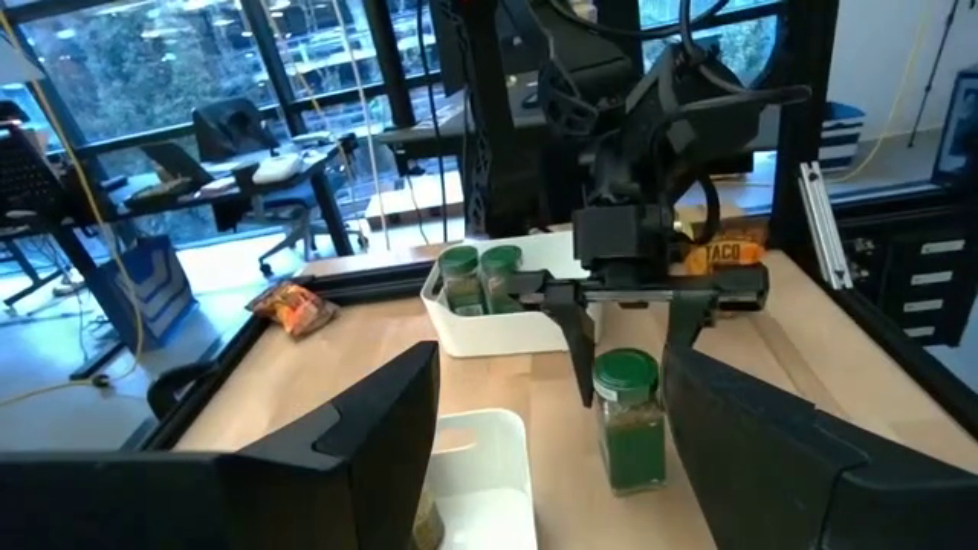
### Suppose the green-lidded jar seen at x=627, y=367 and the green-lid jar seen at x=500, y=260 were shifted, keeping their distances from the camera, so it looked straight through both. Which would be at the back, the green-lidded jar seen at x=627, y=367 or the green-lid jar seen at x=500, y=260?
The green-lid jar

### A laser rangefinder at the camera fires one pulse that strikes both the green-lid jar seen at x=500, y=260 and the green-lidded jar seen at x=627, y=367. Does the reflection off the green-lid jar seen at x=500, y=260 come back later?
Yes

